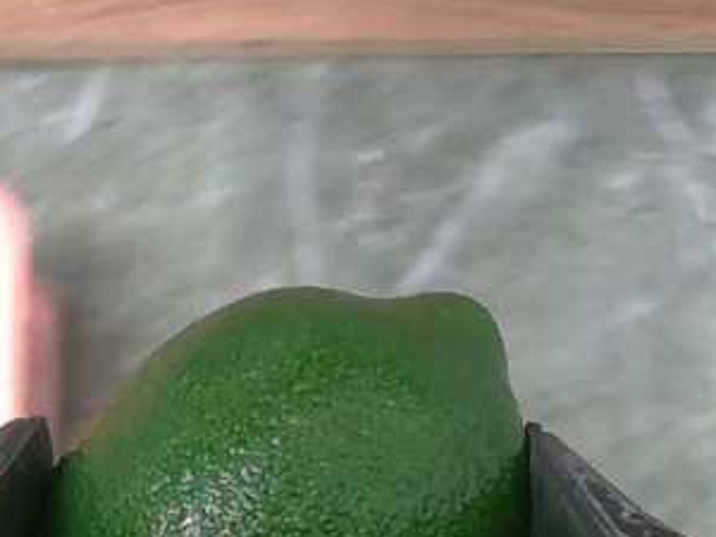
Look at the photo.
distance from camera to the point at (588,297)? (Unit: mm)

341 mm.

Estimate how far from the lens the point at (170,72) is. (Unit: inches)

14.4 in.

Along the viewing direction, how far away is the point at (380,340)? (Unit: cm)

12.9 cm.

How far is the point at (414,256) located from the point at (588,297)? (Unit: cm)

5.9 cm.

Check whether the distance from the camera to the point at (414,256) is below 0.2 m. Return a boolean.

False

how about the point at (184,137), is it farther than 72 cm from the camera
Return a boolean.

False

